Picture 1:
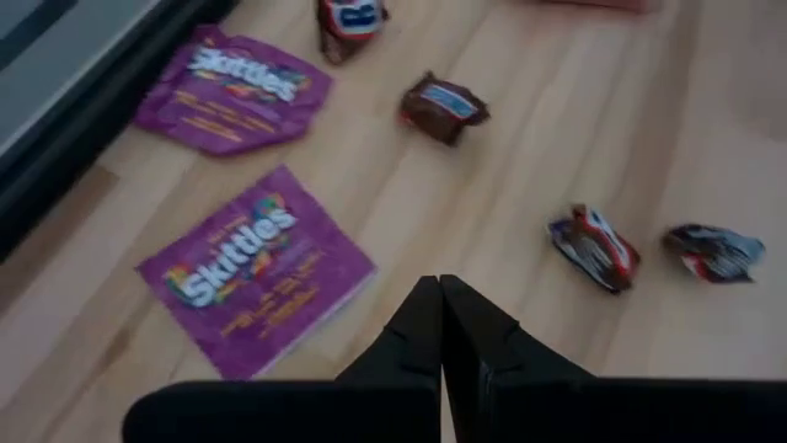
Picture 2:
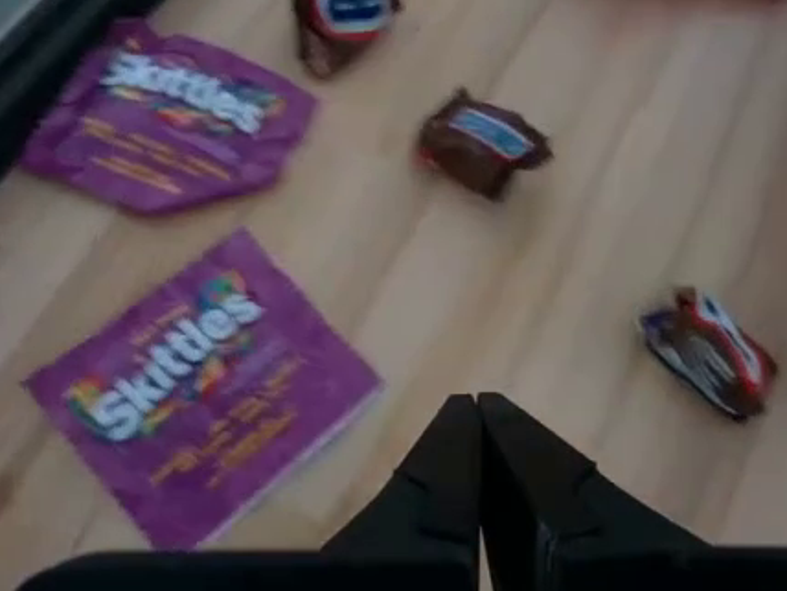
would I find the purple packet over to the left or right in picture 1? left
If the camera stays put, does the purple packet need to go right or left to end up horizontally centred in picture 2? right
